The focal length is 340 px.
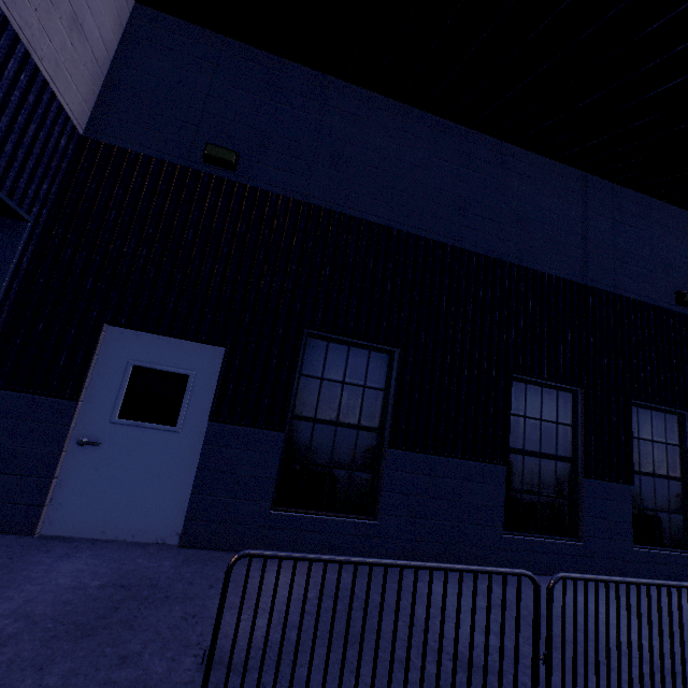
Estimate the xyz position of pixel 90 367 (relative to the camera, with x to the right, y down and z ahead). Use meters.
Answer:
(-3.14, 0.29, 4.26)

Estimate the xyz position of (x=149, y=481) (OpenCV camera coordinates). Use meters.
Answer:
(-2.40, 1.70, 4.26)

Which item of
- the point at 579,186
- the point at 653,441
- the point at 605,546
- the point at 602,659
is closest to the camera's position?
the point at 602,659

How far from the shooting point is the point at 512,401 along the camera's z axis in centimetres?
582

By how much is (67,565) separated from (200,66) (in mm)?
6829

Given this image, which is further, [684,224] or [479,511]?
[684,224]

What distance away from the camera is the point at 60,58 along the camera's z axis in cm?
408

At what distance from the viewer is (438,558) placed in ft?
16.0

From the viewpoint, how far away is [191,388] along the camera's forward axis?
4.57m

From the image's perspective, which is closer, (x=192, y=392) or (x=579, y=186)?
(x=192, y=392)

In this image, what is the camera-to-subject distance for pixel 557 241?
654 centimetres

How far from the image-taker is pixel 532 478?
18.5 feet

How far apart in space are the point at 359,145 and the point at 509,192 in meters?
2.95

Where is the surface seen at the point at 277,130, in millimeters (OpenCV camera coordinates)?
(-1059, -3417, 5508)

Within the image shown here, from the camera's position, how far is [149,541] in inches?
163

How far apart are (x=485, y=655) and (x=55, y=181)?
6.48 meters

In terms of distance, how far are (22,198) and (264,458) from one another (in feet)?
13.8

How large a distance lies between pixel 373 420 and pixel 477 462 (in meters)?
1.76

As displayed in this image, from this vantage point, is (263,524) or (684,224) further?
(684,224)

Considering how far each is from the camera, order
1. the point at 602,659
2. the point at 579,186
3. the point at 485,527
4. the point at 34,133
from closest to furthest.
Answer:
the point at 602,659
the point at 34,133
the point at 485,527
the point at 579,186

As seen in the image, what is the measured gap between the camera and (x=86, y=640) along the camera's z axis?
2.41 m

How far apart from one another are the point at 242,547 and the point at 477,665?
9.15ft

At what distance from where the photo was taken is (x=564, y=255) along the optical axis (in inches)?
257
